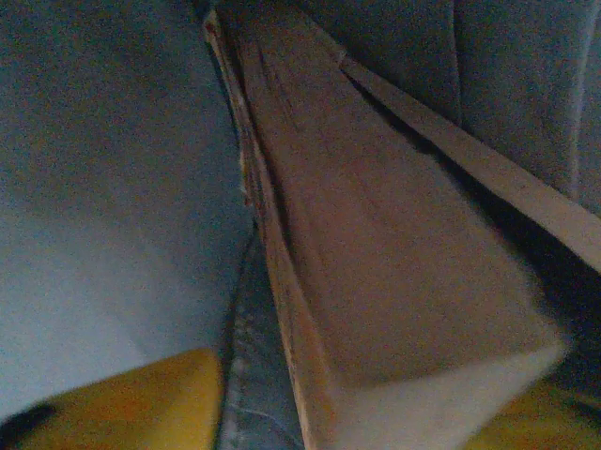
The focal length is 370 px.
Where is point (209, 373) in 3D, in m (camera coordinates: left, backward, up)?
(0.021, -0.085, -0.033)

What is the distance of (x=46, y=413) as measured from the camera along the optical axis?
2.44 inches

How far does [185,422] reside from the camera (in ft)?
0.226

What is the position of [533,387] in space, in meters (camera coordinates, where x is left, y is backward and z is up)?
(-0.042, -0.067, -0.029)

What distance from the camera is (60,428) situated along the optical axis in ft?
0.191

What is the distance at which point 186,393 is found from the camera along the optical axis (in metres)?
0.070

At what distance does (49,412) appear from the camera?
2.45 inches

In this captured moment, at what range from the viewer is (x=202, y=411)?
0.079 meters

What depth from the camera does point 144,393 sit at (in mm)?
70

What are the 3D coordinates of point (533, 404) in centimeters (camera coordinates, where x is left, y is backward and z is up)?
(-4.0, -6.2, -3.0)

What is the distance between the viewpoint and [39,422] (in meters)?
0.059

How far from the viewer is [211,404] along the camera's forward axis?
8.7 cm

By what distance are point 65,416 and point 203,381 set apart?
0.026 metres
